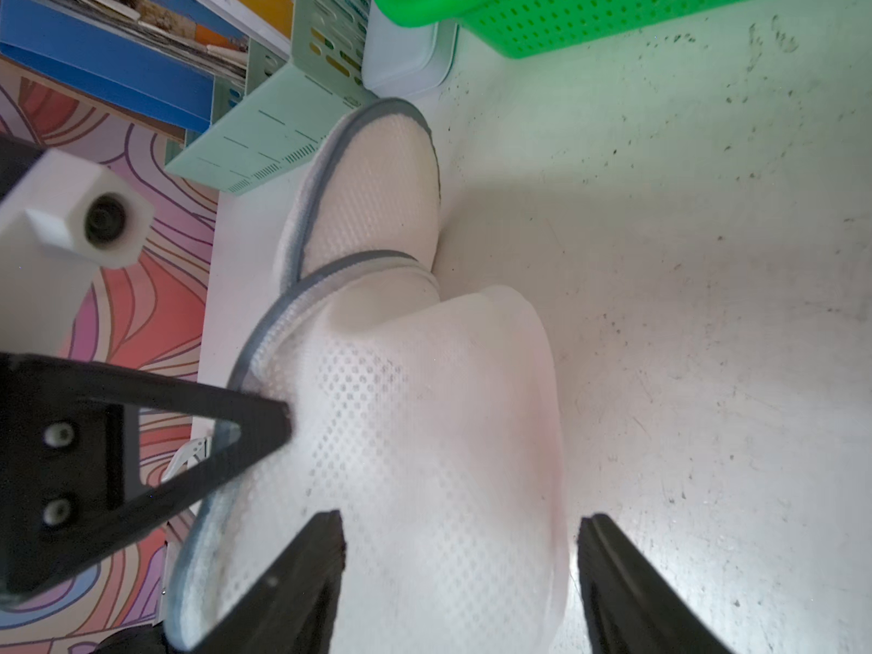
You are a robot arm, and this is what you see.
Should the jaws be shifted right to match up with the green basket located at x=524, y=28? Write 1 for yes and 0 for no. 1
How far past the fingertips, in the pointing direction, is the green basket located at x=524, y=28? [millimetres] ~212 millimetres
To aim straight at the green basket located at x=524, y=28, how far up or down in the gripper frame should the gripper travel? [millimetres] 140 millimetres up
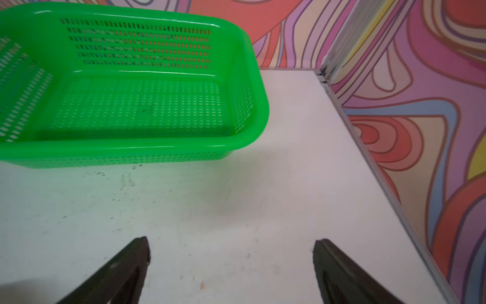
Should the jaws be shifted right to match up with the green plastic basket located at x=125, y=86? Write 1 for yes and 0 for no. 0
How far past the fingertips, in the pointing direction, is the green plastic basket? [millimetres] ~297 millimetres
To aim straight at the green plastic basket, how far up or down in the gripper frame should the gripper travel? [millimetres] 45 millimetres up
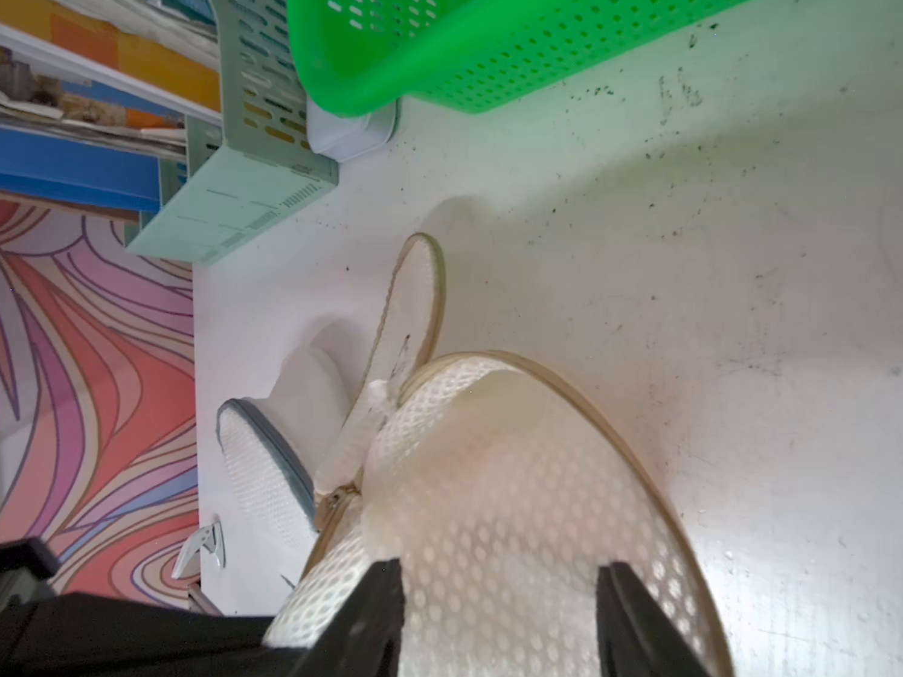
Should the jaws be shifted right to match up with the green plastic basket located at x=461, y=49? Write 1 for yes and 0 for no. 0
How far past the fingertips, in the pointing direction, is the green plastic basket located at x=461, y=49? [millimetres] ~124 millimetres
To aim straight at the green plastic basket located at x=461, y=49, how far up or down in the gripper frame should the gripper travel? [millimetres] 116 millimetres up
